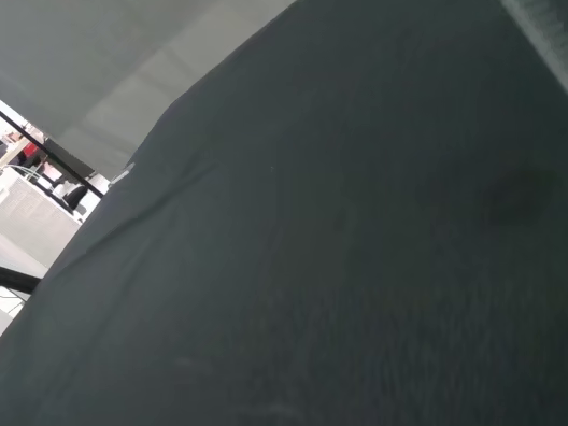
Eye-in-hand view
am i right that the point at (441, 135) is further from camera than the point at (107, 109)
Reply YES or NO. NO
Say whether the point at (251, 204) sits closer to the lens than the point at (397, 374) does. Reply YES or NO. NO
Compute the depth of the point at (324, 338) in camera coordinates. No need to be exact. The range from the camera to the point at (324, 338) is 24 cm.
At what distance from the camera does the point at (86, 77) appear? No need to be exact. The picture puts the point at (86, 77) at a depth of 173 cm.
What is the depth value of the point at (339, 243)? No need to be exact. The range from the camera to the point at (339, 243) is 28 cm.
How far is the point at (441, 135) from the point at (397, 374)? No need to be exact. Straight-line distance, the point at (441, 135) to the point at (397, 374): 12 cm.
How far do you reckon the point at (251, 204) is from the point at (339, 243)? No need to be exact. The real-world distance between the point at (251, 204) and the point at (339, 243) is approximately 12 cm.
